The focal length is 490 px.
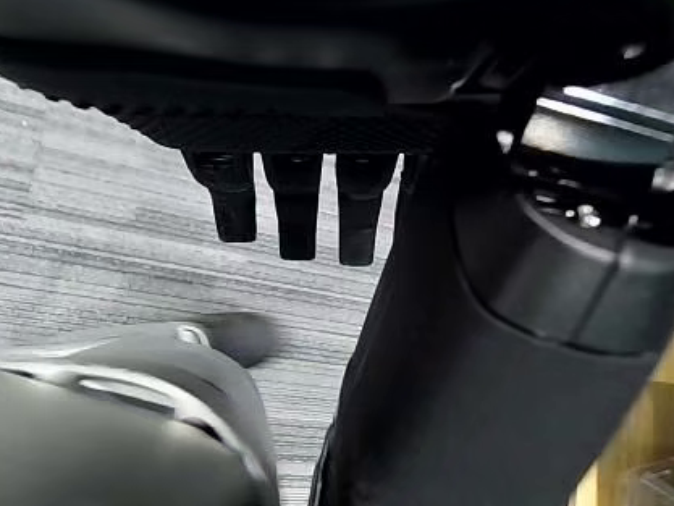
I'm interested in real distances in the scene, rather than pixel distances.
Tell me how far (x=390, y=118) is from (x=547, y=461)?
5.5 centimetres

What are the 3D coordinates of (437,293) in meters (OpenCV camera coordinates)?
(0.014, 0.005, 0.067)

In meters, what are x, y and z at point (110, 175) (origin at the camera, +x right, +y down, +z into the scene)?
(-0.262, -0.090, 0.565)

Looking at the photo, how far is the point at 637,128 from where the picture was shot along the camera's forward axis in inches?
2.27

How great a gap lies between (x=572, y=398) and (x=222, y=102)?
0.061 meters

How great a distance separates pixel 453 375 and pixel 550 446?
0.018 m

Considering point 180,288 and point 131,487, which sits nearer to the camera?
point 131,487

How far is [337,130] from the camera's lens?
0.243ft

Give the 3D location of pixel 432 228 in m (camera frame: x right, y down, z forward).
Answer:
(0.013, -0.003, 0.068)

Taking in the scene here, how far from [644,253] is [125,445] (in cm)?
16.2

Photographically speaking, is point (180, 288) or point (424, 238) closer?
point (424, 238)

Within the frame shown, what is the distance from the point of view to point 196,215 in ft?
1.913

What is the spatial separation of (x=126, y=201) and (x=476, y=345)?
1.872ft

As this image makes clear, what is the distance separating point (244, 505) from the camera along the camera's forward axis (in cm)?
13.8

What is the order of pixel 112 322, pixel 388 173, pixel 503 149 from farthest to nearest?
pixel 112 322, pixel 388 173, pixel 503 149

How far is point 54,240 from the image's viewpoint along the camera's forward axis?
54.6cm

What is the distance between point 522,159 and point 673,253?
0.064ft

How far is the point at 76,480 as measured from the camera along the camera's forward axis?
163 millimetres

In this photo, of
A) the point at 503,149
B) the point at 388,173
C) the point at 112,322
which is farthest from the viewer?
the point at 112,322

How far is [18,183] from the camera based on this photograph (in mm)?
543

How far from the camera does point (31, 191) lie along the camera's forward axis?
1.791 feet

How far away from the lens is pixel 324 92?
61 millimetres
